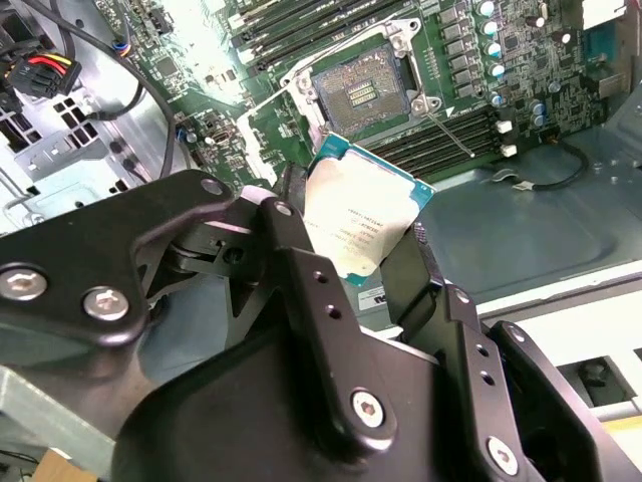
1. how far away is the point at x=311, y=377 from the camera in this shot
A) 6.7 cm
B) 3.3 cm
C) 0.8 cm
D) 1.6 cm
A
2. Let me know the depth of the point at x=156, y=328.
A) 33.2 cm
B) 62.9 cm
A
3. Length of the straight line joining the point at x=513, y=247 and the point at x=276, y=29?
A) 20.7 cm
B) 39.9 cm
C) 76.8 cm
A
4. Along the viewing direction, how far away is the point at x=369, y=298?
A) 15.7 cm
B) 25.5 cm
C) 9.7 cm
B
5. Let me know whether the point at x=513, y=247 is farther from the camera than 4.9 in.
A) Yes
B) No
A
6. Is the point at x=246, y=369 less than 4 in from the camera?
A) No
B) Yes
B
